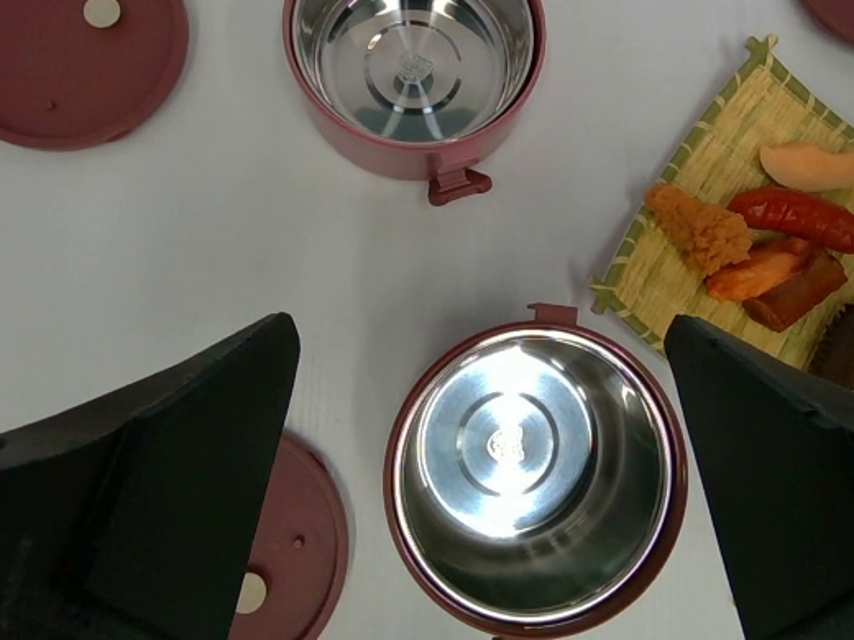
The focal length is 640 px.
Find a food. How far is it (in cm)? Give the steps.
Pixel: (790, 212)
Edge pixels: (795, 236), (807, 194)
Apparent size = √((807 - 795)² + (236 - 194)²) = 44 px
Physical size ≈ 2.7 cm
Distance = focal length · physical size / apparent size = 640 · 2.7 / 44 = 39.3 cm
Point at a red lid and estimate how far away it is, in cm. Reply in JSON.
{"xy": [78, 36], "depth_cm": 38.3}
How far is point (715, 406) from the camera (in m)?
0.127
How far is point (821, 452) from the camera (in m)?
0.085
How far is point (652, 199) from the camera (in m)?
0.394
